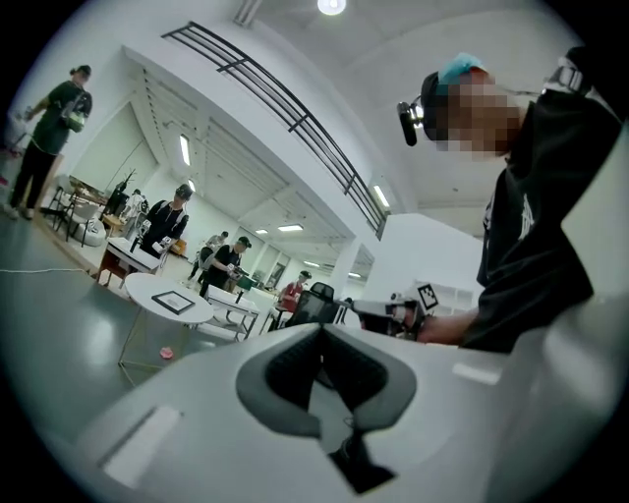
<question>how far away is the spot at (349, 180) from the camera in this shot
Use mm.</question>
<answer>2975 mm</answer>
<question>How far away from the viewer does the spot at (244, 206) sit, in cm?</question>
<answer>489.4 cm</answer>
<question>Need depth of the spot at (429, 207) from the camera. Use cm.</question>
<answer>493.6 cm</answer>
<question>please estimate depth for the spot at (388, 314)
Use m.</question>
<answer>0.255 m</answer>
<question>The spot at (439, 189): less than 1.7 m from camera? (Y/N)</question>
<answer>N</answer>
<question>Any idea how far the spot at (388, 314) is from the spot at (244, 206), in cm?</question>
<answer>568.5 cm</answer>
